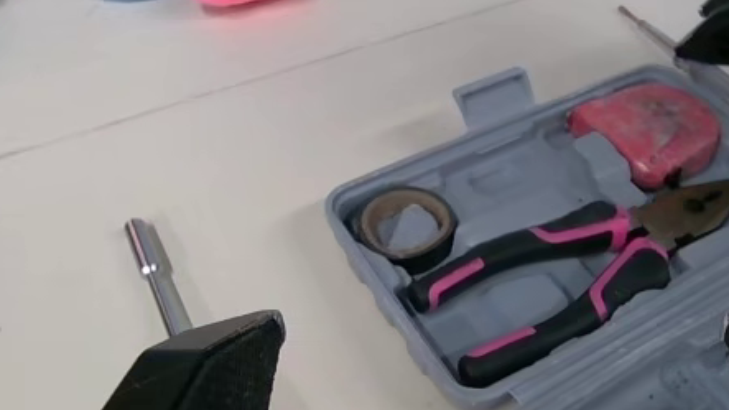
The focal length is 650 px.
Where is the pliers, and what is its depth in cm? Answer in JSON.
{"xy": [645, 234], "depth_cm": 27.7}
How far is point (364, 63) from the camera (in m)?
0.374
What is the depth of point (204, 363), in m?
0.074
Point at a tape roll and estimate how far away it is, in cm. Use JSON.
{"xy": [389, 208], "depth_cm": 29.0}
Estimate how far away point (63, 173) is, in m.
0.320
